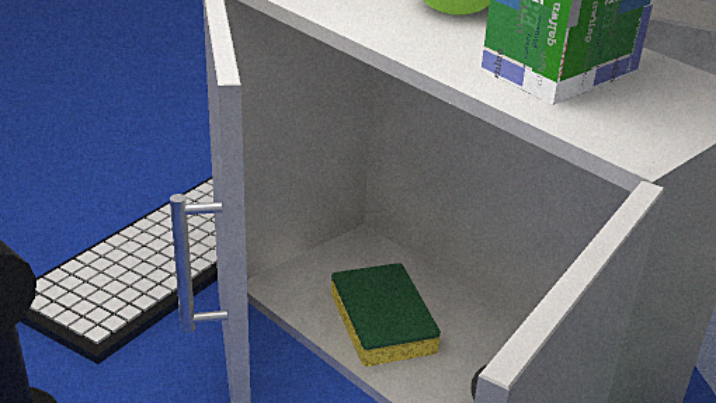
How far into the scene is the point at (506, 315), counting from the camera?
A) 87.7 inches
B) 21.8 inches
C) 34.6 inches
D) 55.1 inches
C) 34.6 inches
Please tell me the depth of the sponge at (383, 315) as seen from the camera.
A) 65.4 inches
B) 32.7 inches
B) 32.7 inches
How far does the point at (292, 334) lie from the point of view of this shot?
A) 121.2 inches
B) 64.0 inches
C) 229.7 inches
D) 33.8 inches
D) 33.8 inches
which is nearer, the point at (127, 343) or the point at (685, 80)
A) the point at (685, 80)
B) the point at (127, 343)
A) the point at (685, 80)
